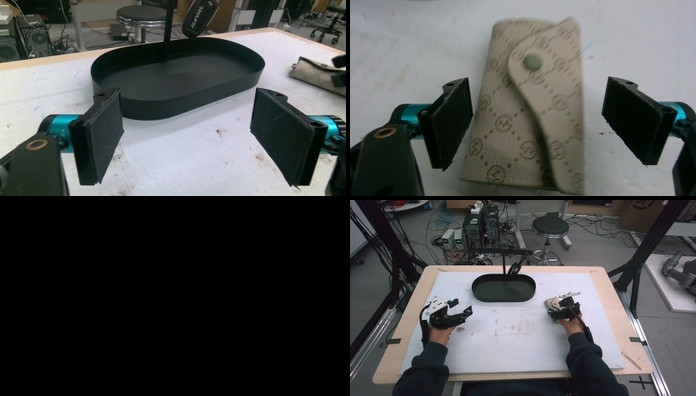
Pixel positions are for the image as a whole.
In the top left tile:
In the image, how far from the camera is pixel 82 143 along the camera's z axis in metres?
0.070

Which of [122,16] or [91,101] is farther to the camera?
[122,16]

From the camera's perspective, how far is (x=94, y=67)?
287 millimetres

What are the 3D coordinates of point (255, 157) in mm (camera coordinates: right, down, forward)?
(90, 65, 215)

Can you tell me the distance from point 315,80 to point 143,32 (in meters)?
1.320

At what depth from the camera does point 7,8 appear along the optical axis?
4.338 feet

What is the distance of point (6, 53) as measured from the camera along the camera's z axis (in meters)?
1.146

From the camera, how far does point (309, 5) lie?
3.417 metres

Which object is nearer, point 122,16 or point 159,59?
point 159,59

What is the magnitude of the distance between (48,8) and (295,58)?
2.646m

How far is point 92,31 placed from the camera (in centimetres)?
220.8

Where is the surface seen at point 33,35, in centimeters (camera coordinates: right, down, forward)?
(-96.5, -43.2, 134.5)

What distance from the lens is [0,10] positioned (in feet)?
4.275

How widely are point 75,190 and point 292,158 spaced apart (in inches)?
6.50

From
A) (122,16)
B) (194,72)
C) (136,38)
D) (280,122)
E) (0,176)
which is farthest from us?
(136,38)

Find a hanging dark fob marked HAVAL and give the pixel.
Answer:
(200,13)

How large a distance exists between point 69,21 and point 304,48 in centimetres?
251.1

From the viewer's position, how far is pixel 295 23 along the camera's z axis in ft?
11.368
